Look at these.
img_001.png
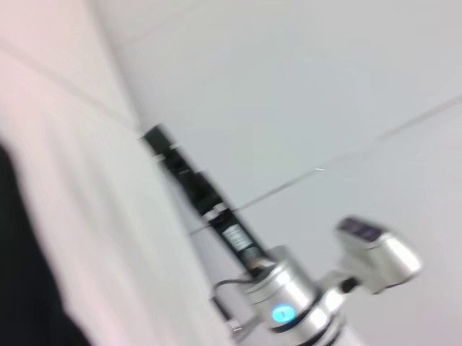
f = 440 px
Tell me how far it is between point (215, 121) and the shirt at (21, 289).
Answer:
48.5cm
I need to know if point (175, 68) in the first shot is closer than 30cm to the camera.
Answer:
no
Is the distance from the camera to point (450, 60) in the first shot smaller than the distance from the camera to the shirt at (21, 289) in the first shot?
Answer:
no
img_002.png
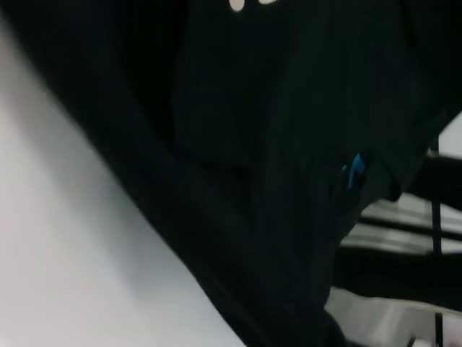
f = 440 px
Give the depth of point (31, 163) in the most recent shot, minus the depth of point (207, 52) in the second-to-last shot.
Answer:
-56.3cm
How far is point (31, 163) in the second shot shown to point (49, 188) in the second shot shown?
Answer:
1.2cm
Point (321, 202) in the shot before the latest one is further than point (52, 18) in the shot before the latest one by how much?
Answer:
12.2cm
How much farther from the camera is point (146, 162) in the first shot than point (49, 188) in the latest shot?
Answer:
49.4cm
